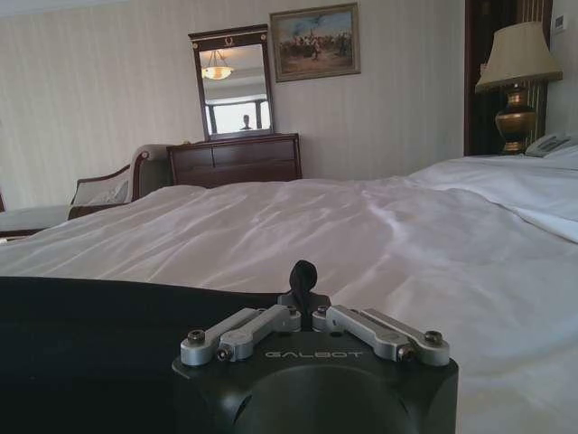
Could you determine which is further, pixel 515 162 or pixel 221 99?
pixel 221 99

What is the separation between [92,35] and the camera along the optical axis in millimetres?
3396

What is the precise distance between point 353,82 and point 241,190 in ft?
8.006

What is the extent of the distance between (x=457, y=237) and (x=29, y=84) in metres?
4.336

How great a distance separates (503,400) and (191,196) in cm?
123.9

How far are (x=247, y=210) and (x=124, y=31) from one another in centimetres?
335.3

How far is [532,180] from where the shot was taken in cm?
70.2

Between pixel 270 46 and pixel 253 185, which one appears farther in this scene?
pixel 270 46

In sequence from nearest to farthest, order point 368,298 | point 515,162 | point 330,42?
point 368,298 < point 515,162 < point 330,42

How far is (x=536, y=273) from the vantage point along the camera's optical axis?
38.2cm

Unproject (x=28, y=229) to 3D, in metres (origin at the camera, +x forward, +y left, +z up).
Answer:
(3.050, 2.227, -0.071)

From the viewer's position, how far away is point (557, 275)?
14.51 inches

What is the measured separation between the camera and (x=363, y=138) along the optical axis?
11.242 feet

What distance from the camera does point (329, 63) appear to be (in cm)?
330.5

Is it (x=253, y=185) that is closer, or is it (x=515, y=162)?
(x=515, y=162)

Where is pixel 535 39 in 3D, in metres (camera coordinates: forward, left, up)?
(1.901, -1.348, 0.981)

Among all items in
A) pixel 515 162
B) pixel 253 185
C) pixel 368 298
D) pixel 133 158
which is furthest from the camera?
pixel 133 158

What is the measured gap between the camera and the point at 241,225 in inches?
30.12

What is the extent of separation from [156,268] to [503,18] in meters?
3.587

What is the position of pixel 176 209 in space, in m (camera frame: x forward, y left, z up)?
(1.059, 0.325, 0.034)

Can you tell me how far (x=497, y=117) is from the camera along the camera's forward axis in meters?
2.148

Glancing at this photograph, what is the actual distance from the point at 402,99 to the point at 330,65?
744mm

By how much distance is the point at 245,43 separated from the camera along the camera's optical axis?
3286 millimetres
